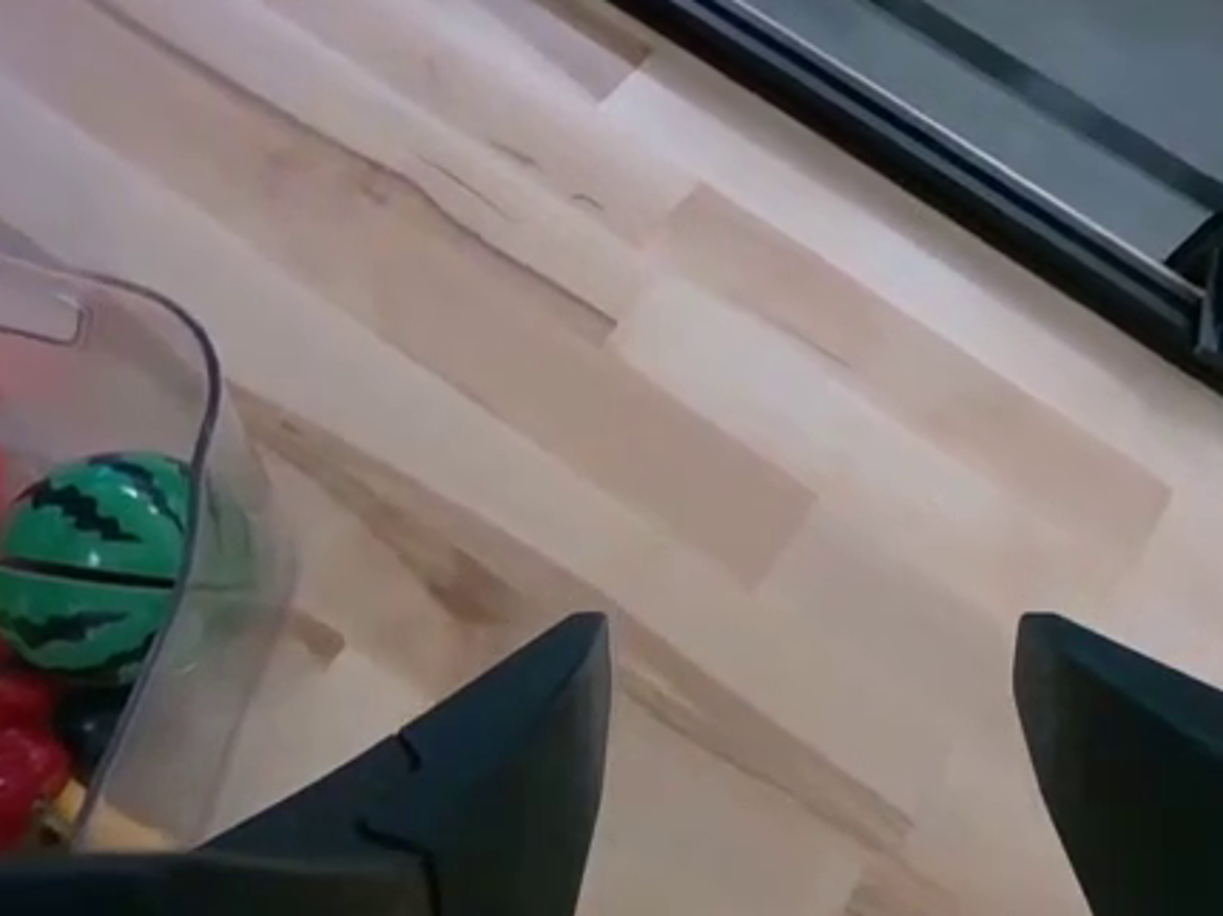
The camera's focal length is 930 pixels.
How wide is the small watermelon located at (81, 587) from the gripper's point of view? Approx. 44 millimetres
What's the depth to the small watermelon located at (81, 587)? Approx. 225 millimetres
Calculate the distance from the red cherry located at (9, 769) to the small watermelon located at (81, 587). Approx. 49 millimetres
What depth would a depth sensor at the camera report for the red cherry located at (9, 769)? Approx. 227 millimetres
